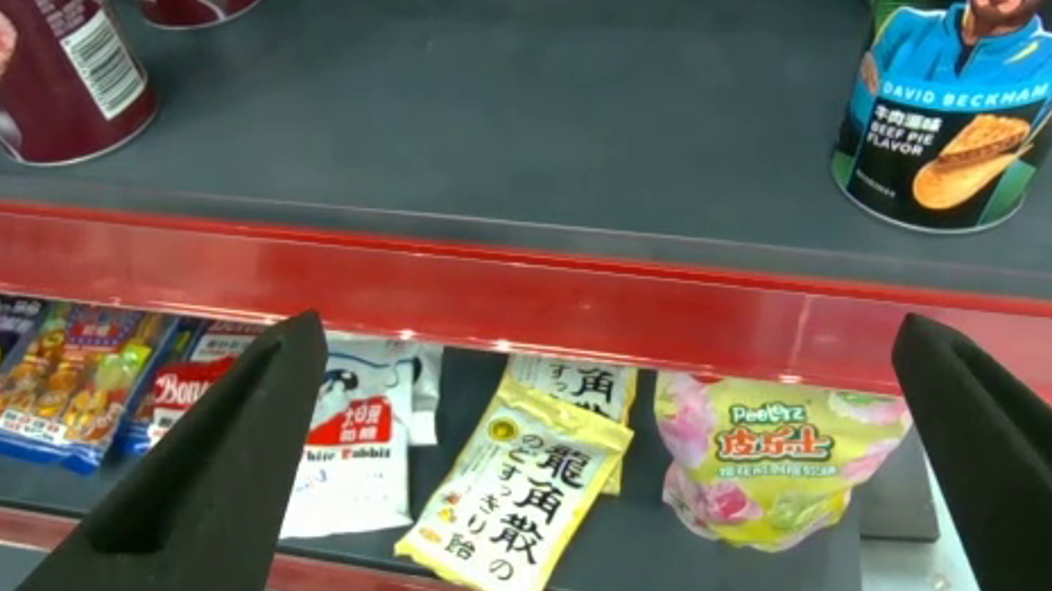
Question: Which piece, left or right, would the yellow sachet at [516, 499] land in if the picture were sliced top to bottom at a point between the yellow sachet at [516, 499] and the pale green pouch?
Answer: Left.

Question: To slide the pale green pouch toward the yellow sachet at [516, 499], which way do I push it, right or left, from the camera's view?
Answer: Left.

